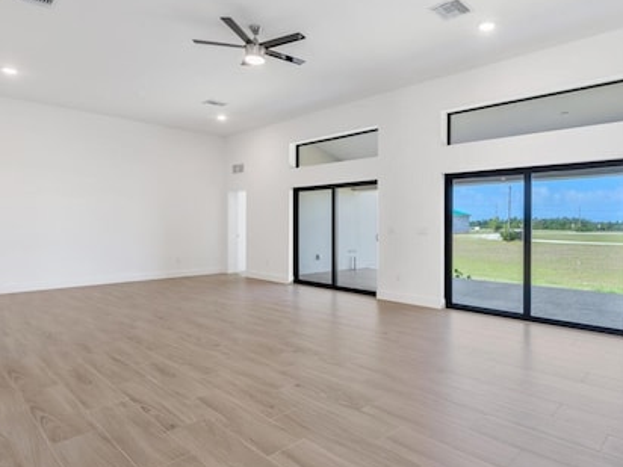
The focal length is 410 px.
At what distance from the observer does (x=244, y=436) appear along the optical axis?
2576 mm

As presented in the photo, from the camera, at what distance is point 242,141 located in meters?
9.61

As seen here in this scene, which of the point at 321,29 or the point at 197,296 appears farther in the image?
the point at 197,296

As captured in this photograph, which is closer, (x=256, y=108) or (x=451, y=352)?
(x=451, y=352)

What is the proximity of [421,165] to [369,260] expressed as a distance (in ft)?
7.23

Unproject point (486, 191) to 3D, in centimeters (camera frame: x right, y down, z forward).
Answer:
(241, -58, 533)

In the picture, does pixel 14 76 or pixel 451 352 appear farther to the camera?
pixel 14 76

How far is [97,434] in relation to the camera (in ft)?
8.80

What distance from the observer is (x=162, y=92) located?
6770 mm

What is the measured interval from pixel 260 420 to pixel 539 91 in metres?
4.57

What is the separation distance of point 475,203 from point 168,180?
6646mm

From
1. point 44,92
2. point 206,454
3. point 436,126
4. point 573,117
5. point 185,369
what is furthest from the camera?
point 44,92

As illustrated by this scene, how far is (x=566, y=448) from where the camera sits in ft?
7.23

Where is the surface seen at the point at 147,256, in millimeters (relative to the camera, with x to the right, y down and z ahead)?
(-3323, 427, 9115)

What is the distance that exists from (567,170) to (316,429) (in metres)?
4.03

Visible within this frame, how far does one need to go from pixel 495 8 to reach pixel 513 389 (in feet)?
11.1

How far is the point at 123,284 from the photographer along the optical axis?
846 centimetres

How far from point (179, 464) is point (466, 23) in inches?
171

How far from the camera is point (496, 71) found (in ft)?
16.1

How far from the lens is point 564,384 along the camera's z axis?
9.89ft

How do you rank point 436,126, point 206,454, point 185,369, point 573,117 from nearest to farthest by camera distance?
1. point 206,454
2. point 185,369
3. point 573,117
4. point 436,126

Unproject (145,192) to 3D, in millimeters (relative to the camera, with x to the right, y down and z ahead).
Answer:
(-3370, -892, 9046)

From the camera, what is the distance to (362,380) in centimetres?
331
